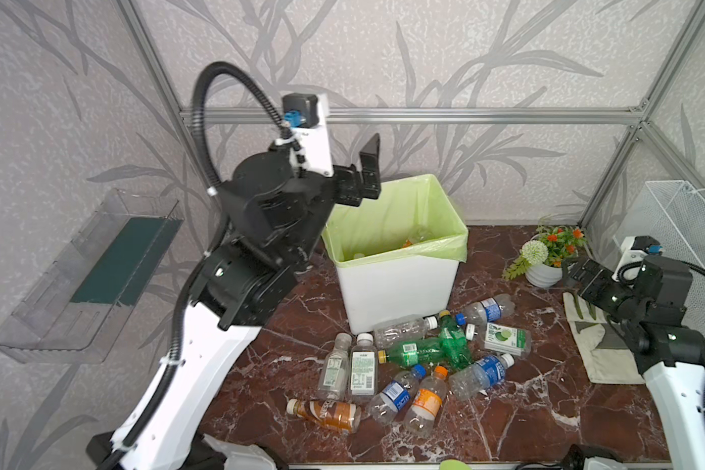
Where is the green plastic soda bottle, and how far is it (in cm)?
(409, 353), 88.7 cm
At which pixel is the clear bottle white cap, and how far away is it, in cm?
(394, 331), 93.3 cm
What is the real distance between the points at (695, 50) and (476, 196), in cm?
61.4
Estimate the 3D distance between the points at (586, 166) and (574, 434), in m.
0.758
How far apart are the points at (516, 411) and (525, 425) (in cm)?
3.2
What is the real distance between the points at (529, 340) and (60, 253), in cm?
101.0
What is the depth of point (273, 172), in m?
0.346
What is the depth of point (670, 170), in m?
0.879
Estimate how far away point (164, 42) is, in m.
0.842
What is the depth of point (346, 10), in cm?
80.7
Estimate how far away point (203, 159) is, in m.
0.323
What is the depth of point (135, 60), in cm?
83.0
